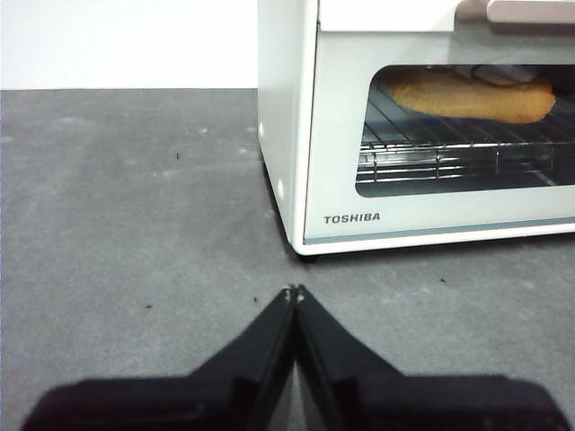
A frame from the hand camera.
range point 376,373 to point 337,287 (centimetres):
21.9
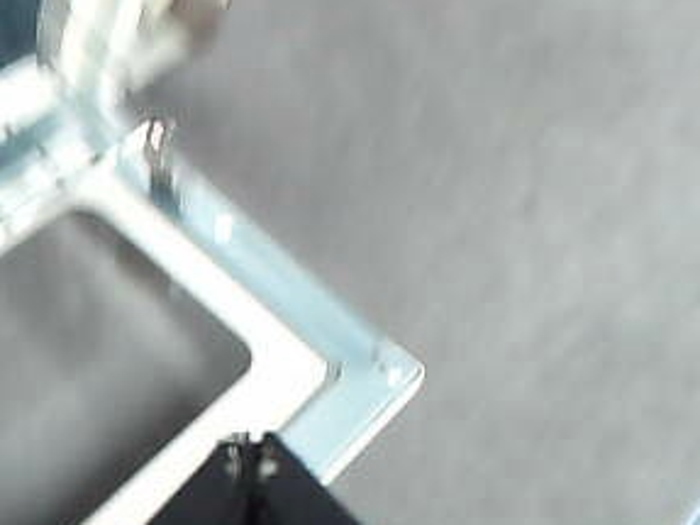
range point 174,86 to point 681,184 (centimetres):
24.4
